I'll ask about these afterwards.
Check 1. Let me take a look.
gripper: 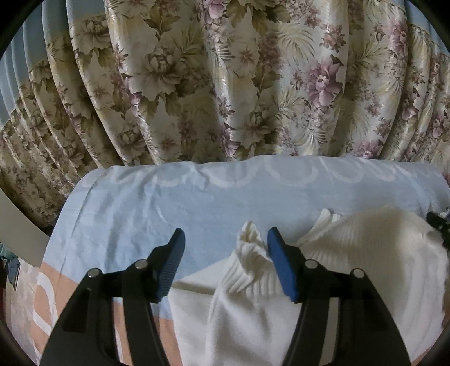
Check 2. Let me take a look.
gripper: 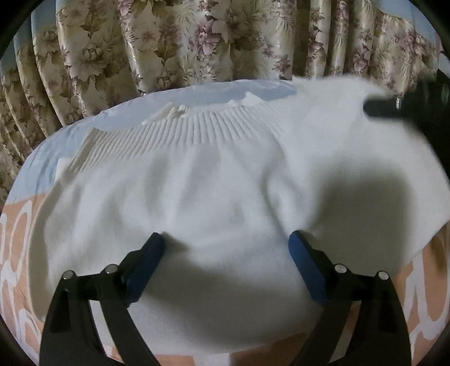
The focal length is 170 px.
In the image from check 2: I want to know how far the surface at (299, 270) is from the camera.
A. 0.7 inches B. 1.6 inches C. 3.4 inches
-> C
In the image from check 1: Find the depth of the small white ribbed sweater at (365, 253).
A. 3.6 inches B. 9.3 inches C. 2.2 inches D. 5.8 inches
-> D
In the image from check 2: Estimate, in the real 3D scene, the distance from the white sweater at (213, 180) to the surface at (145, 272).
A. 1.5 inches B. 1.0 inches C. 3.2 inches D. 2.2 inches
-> C
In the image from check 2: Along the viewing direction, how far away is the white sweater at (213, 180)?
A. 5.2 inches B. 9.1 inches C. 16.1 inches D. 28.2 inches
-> A
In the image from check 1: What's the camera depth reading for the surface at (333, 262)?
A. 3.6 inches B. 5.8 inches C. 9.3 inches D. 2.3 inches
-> B
